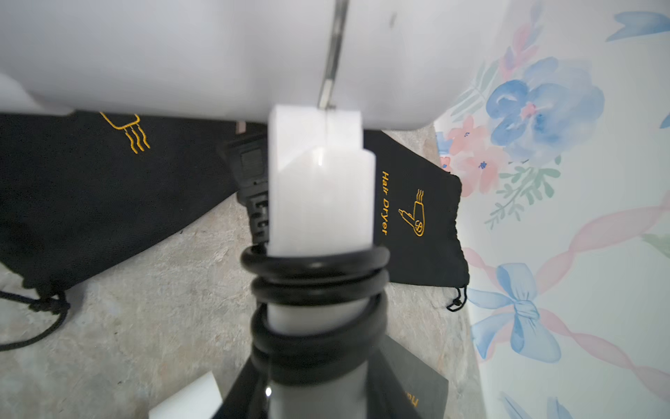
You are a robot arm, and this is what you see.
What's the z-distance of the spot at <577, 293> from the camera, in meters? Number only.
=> 0.323
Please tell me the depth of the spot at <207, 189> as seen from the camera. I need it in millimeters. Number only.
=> 211
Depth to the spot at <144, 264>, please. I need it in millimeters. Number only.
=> 180
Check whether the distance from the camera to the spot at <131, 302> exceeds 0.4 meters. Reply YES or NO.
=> NO
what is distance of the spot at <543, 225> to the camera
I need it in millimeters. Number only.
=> 352
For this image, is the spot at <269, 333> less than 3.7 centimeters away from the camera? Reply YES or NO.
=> NO
